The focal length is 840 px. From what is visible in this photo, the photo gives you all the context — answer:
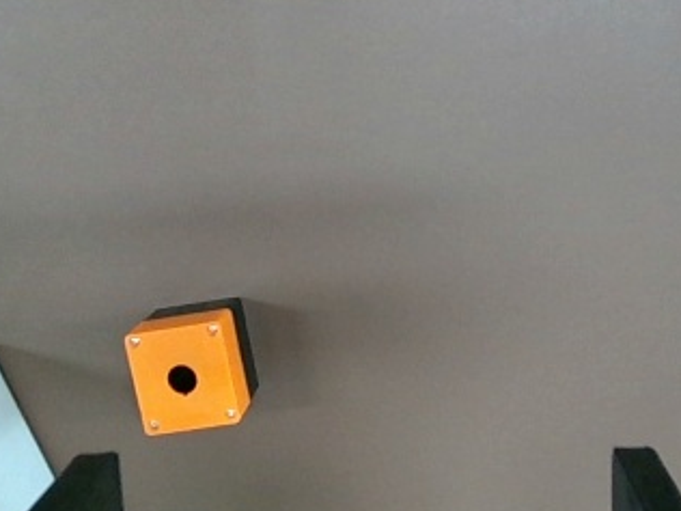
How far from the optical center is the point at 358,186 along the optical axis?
644 millimetres

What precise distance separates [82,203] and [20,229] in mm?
56

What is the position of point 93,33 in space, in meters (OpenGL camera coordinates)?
(-0.188, 0.170, -0.642)

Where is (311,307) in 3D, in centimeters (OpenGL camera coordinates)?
(-2.1, -3.9, -67.3)

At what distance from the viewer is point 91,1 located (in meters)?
0.636

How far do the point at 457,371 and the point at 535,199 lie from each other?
15.1cm

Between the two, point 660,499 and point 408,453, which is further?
point 408,453

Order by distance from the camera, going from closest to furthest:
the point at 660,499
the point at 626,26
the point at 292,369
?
the point at 660,499
the point at 626,26
the point at 292,369

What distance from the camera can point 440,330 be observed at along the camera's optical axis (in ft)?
2.177

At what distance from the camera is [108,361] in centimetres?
70.6

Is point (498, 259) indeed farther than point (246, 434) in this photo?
No

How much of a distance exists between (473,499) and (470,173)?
26.8 centimetres

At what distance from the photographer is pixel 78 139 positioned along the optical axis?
0.664m

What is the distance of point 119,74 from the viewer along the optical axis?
64.7cm

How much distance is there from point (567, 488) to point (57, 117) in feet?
1.642

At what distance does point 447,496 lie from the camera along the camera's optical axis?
2.290 feet

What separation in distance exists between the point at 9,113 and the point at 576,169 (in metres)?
0.440

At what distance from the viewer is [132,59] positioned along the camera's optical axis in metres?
0.643

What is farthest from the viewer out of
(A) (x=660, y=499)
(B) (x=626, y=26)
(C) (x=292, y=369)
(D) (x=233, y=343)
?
(C) (x=292, y=369)

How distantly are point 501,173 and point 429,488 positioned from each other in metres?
0.265

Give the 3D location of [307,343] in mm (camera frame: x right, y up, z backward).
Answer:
(-25, -69, -681)

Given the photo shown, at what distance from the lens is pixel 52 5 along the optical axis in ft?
2.102

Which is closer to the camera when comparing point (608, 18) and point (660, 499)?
point (660, 499)
